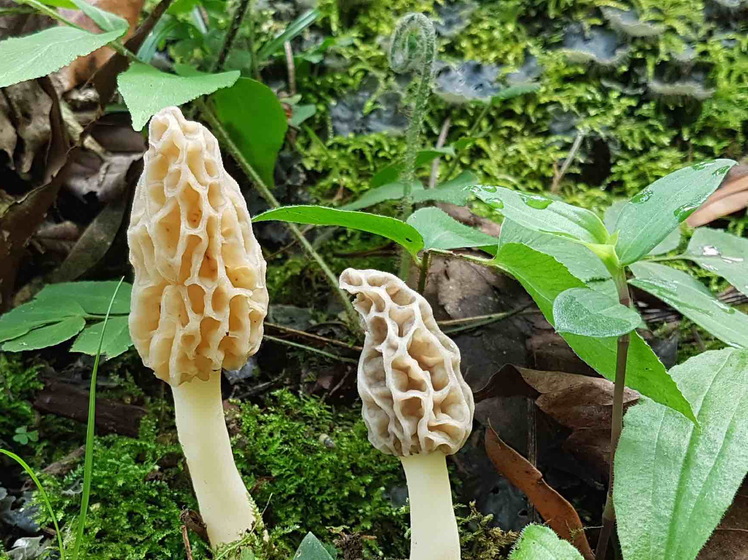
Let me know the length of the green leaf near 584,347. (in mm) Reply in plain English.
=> My estimate is 58 millimeters.
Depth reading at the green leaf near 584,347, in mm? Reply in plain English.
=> Looks like 206 millimeters.
